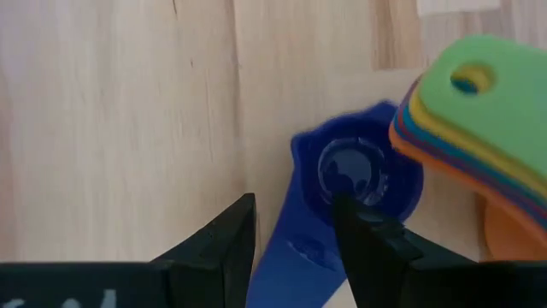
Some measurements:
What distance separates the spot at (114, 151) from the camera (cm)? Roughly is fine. approx. 14 cm
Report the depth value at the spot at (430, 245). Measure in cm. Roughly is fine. approx. 7 cm
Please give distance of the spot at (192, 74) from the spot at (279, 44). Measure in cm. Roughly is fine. approx. 5 cm
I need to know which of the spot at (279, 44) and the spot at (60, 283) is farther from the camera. the spot at (279, 44)
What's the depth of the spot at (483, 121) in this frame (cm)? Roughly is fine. approx. 8 cm
